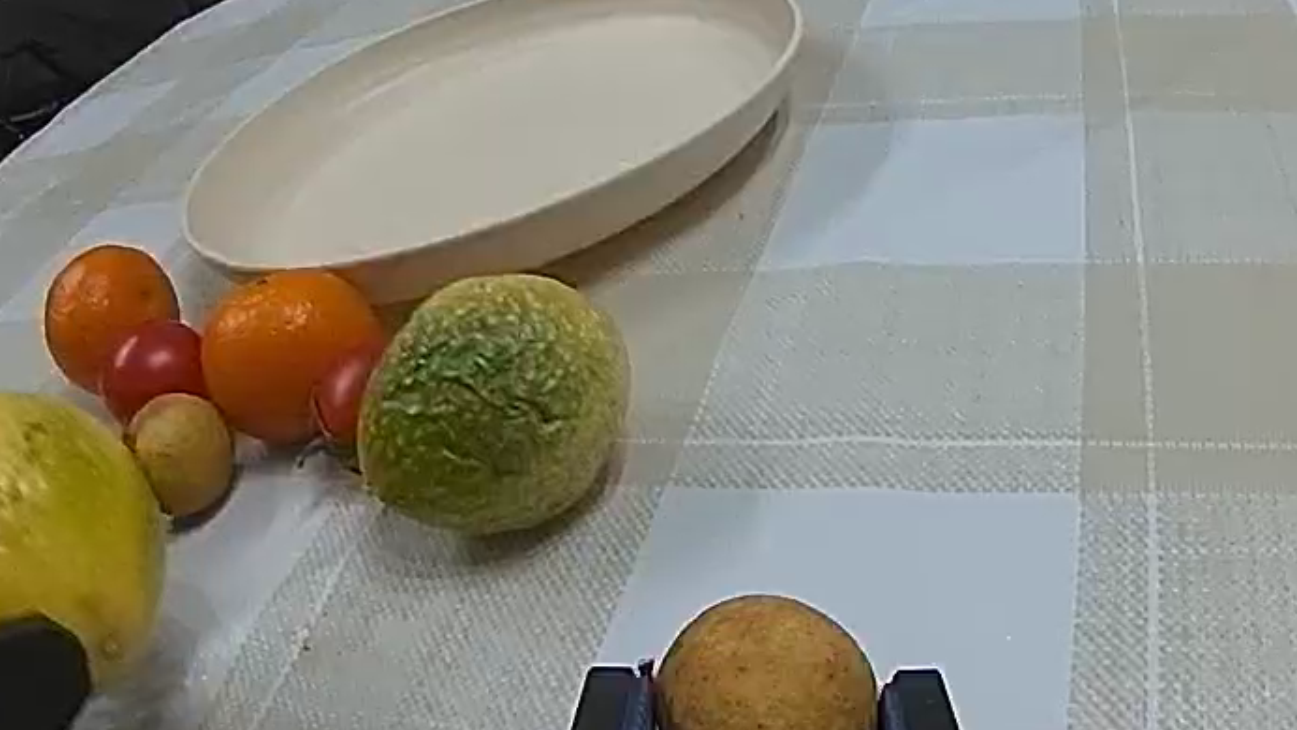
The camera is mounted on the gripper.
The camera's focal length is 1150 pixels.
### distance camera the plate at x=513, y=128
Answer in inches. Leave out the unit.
14.6

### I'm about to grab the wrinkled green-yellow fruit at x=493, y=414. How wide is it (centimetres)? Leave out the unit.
4.5

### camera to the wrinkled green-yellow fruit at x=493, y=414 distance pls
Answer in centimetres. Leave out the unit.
19.8

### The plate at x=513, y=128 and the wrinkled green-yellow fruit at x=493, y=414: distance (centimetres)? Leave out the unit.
20.1

